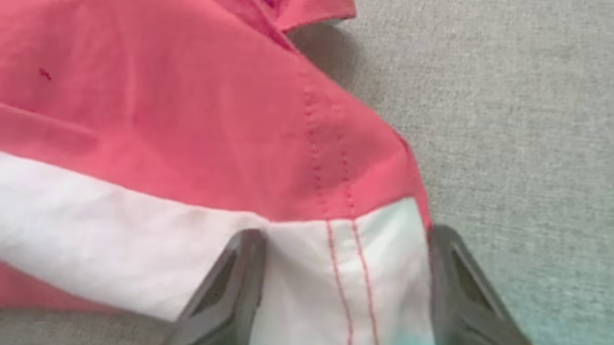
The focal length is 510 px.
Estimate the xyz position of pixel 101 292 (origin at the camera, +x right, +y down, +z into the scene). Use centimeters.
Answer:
(-4.6, 2.7, 11.5)

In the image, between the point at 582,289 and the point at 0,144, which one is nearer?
the point at 582,289

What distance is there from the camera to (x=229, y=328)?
0.276 feet

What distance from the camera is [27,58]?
145 millimetres

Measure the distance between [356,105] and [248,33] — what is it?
34 millimetres

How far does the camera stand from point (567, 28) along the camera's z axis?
7.01 inches

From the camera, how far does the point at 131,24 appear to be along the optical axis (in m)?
0.144

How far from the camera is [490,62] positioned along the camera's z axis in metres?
0.168

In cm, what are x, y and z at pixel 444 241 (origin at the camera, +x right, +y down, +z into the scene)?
(2.7, 1.4, 9.9)

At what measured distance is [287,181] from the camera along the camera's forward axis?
0.119 m

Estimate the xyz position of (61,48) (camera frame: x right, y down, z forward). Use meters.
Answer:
(-0.068, -0.035, 0.149)

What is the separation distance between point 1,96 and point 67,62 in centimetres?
1.9

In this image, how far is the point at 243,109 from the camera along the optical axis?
0.416ft

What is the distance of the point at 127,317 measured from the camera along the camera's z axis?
12.2 centimetres

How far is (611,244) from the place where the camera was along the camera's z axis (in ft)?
0.374

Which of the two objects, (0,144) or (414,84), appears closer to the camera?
(0,144)

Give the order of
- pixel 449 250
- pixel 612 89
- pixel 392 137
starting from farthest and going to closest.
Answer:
pixel 612 89 > pixel 392 137 > pixel 449 250

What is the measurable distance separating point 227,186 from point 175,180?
0.56 inches

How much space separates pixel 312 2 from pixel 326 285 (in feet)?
0.322

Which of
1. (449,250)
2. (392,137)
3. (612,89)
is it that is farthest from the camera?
(612,89)

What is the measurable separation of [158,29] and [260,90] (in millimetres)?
35

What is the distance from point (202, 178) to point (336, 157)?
0.113ft

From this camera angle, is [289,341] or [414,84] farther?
[414,84]
